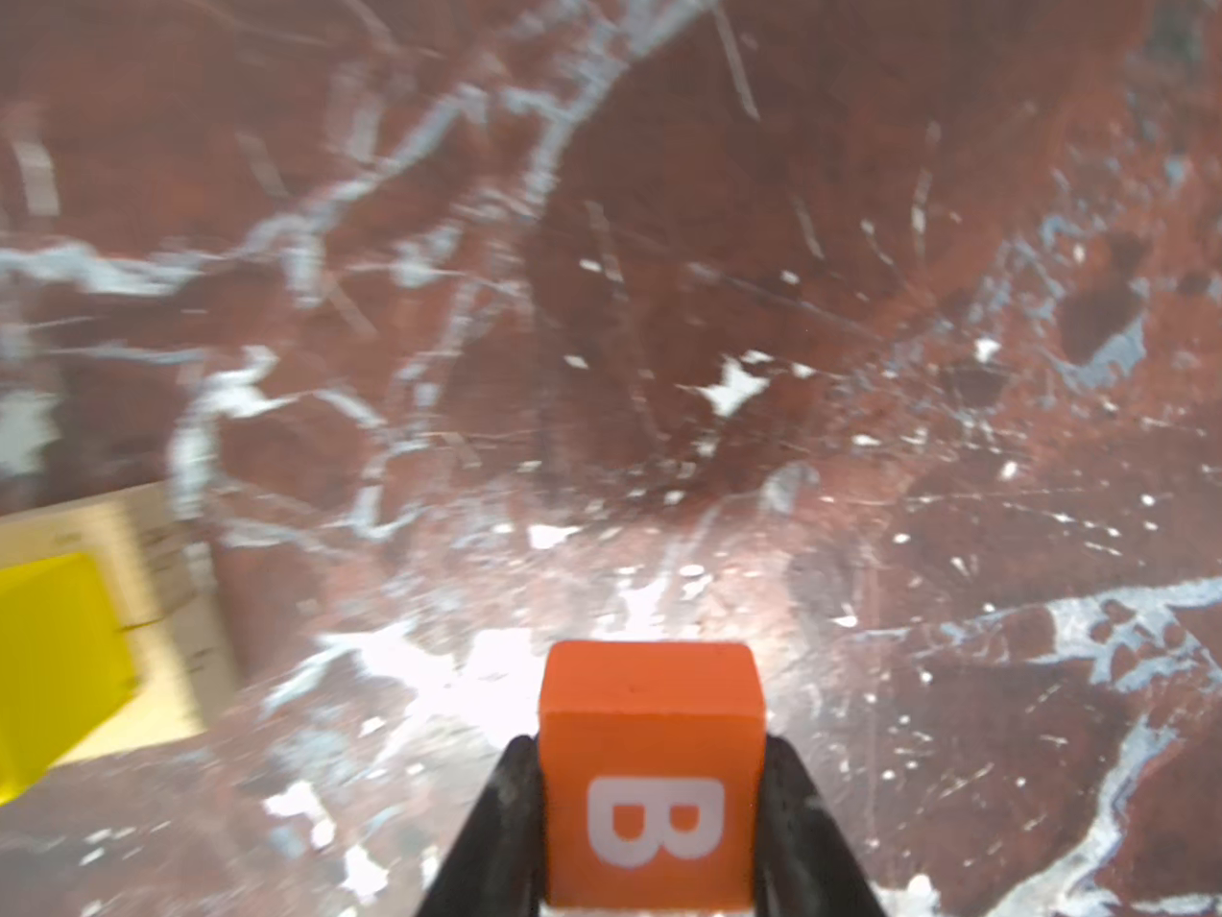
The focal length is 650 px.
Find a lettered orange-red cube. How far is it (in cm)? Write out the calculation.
Position in the image: (655, 713)
Edge pixels: (543, 773), (760, 777)
Size in pixels = √((760 − 543)² + (777 − 773)²) = 217 px
Real size ≈ 2.8 cm
Depth = focal length × real size / size in pixels = 650 × 2.8 / 217 = 8.4 cm
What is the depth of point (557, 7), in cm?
12.5
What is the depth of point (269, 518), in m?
0.14
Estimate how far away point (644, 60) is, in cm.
12.6
